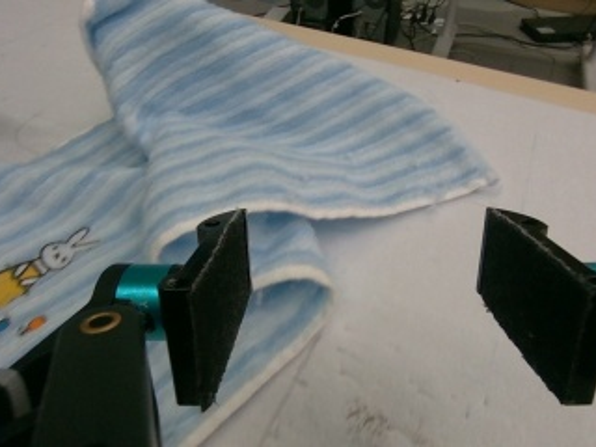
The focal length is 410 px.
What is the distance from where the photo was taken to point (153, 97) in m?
0.278

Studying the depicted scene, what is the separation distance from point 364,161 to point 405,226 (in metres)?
0.061

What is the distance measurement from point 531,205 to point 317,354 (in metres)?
0.161

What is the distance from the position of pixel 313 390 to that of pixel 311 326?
1.17 inches

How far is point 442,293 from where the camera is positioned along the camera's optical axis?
7.91 inches

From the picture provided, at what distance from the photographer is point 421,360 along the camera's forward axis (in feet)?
0.585

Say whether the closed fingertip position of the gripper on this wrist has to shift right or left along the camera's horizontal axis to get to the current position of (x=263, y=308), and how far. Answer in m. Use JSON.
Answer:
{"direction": "left", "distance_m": 0.033}

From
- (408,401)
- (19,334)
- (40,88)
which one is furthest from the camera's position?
(40,88)

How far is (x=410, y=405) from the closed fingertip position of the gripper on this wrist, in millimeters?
93

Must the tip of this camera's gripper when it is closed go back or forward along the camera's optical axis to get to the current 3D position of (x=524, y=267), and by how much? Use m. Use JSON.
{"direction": "back", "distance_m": 0.029}

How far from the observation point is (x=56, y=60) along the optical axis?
0.382 m

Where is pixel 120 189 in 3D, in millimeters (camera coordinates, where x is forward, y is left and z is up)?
(253, 107, 21)

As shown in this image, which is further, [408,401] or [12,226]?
[12,226]

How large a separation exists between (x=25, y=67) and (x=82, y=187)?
0.645 feet

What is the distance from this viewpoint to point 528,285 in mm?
81

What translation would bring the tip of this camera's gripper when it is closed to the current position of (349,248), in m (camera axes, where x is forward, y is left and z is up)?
(0.111, -0.012, -0.007)

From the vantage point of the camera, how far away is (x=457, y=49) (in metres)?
1.777

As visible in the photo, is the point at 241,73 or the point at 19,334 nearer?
the point at 19,334

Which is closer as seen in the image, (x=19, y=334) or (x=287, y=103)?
(x=19, y=334)

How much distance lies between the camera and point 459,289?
0.661 feet

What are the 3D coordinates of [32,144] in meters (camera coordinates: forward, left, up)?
(0.296, 0.186, 0.056)

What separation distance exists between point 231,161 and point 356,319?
114 millimetres

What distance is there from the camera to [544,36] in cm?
178.8

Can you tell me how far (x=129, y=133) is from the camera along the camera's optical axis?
0.269 meters

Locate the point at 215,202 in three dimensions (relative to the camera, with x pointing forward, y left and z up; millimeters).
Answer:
(211, 42, 11)

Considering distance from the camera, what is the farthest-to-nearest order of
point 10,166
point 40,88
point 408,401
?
point 40,88 → point 10,166 → point 408,401

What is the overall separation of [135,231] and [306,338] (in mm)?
116
